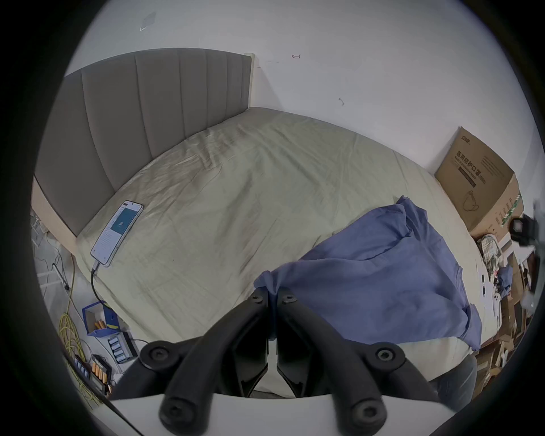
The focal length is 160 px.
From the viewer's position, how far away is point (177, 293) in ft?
0.605

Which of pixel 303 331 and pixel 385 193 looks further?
pixel 385 193

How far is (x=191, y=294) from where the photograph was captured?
18.8 centimetres

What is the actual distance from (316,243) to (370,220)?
0.154m

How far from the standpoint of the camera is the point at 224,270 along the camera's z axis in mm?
219

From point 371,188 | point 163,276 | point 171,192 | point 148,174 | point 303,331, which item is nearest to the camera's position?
point 303,331

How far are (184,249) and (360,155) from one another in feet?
2.265

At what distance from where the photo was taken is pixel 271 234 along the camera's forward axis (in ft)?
0.894

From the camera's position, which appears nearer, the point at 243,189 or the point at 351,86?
the point at 243,189

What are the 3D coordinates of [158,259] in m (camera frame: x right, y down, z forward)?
(-0.182, 0.065, 0.210)

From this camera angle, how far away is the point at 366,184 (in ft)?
1.410

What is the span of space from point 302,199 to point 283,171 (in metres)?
0.107

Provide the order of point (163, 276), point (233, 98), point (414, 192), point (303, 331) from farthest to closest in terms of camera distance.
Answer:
1. point (233, 98)
2. point (414, 192)
3. point (163, 276)
4. point (303, 331)

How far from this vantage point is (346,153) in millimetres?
564

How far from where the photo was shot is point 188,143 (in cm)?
46.3

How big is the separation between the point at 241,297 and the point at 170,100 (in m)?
0.572

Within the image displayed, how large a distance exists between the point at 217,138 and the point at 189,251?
43.3 cm

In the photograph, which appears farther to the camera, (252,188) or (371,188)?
(371,188)

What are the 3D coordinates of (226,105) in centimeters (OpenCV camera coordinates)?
(-22.9, -55.8, 64.9)

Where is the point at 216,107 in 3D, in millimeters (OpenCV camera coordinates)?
(-255, -502, 588)

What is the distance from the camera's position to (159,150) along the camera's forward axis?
399 mm

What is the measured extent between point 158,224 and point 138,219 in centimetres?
5.6

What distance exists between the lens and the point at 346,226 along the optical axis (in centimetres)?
30.7
